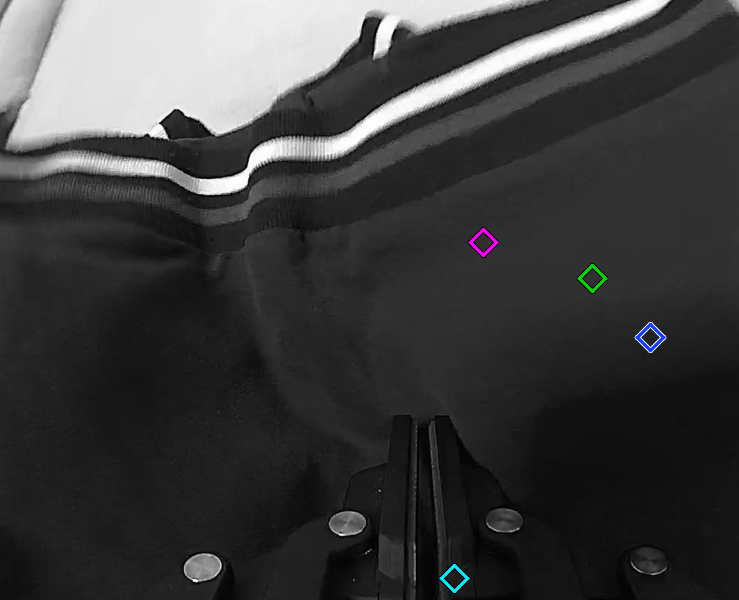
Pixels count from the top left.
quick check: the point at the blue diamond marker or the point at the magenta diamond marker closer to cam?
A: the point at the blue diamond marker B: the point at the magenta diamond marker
A
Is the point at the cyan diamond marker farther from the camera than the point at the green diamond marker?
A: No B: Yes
A
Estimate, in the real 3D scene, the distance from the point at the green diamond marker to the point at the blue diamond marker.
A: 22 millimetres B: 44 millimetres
A
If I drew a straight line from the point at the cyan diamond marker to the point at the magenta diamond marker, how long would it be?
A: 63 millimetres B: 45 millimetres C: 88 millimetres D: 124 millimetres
C
